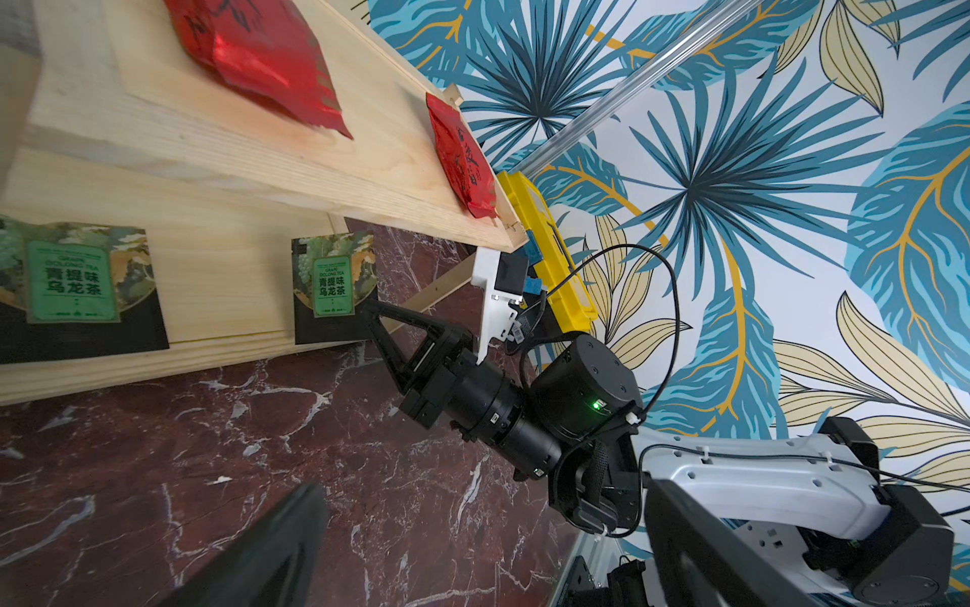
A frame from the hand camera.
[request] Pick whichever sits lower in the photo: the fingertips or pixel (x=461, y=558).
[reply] pixel (x=461, y=558)
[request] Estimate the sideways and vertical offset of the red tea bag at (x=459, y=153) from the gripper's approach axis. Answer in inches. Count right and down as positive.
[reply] (-0.8, -2.6)
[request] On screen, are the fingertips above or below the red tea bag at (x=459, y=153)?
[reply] below
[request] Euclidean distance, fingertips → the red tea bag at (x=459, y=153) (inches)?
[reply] 9.5
